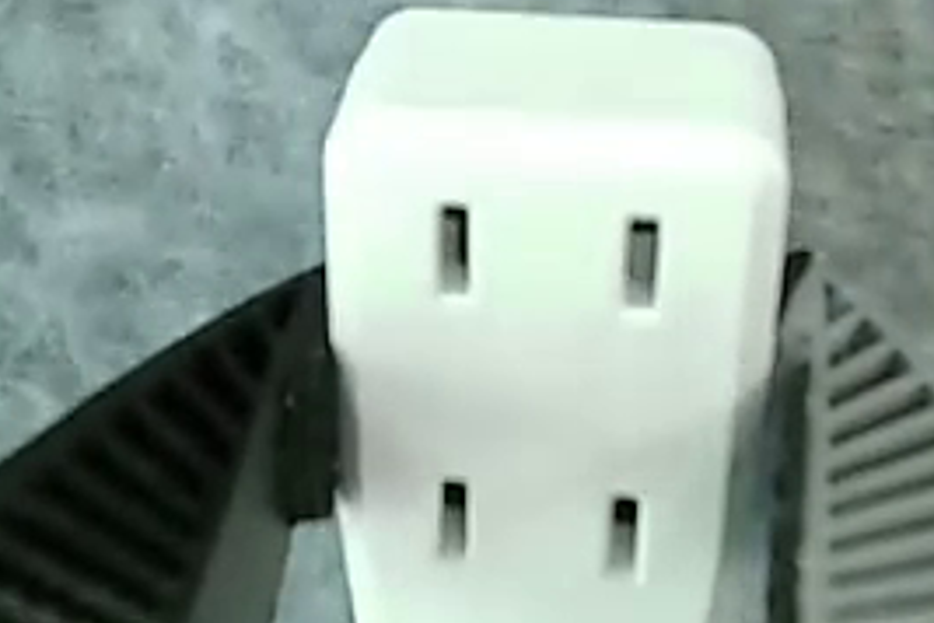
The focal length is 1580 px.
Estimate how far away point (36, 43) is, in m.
0.147
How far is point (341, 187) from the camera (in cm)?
10.6
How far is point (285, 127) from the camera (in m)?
0.144
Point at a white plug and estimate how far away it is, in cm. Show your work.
Position in the image: (554, 190)
Endpoints: (341, 362), (771, 362)
Apparent span = 771 − 341 = 430 px
Actual span ≈ 3.0 cm
Distance = focal length × actual span ÷ apparent span = 1580 × 3.0 ÷ 430 = 11.0 cm
